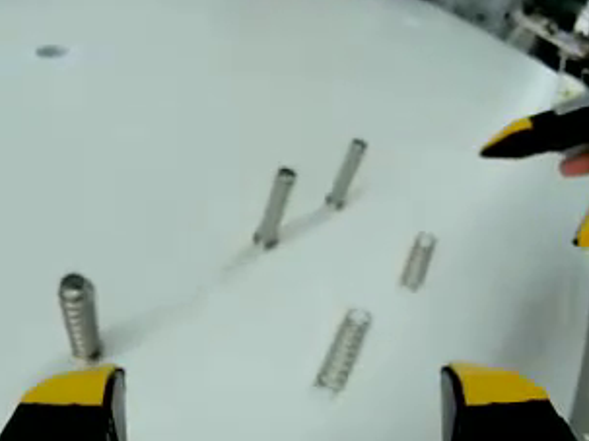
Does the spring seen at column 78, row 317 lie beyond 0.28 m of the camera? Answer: no
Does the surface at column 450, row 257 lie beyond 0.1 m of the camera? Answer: yes
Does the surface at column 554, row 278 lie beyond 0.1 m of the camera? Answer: yes
